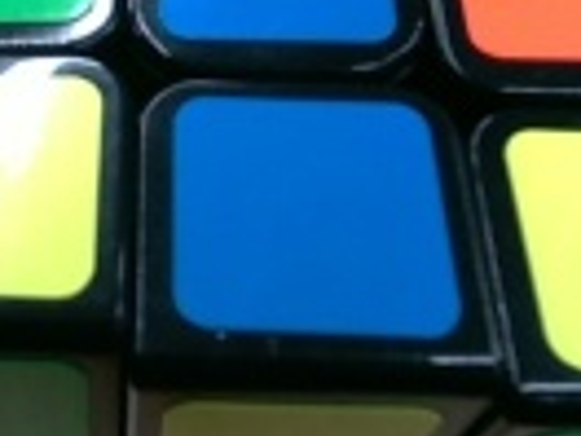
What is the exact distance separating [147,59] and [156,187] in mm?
12

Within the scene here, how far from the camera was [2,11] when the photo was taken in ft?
0.23

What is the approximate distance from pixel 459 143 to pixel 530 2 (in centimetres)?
1.4

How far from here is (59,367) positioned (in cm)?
6.1

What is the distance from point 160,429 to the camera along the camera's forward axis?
0.07 m

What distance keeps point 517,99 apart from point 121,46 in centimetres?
3.0

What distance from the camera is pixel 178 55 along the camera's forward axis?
71 mm

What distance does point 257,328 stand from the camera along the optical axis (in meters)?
0.06

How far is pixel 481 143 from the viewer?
2.83 inches

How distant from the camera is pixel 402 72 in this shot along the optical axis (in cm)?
7.4

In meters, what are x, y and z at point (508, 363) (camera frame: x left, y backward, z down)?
(-0.013, -0.064, 0.009)

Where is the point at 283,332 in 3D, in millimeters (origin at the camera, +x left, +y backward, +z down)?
(1, -62, 7)

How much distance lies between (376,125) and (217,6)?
15mm

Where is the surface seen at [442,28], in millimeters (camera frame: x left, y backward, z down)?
(-11, -76, -15)

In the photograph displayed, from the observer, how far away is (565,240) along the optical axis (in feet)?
0.23

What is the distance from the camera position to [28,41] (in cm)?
6.9

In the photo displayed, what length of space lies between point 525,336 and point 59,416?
1.26 inches
